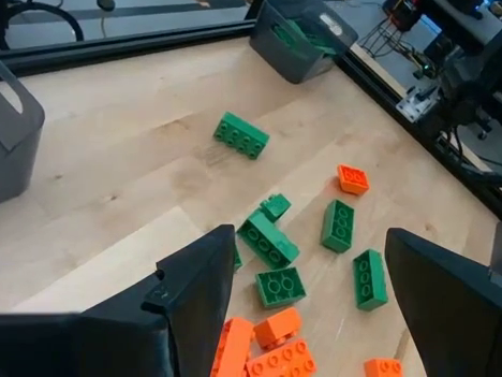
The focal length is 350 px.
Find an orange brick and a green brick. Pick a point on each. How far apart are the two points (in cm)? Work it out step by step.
Orange brick: at (280, 328), depth ≈ 30.5 cm
Green brick: at (368, 270), depth ≈ 41.0 cm
Offset across the image ≈ 10.8 cm
Depth offset = 41.0 - 30.5 = 10.5 cm
Total distance = √(offset across the image² + depth offset²) = √(10.8² + 10.5²) = 15.1 cm
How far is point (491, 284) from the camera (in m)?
0.068
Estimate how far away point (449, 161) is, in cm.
72.7
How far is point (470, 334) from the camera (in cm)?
6.7
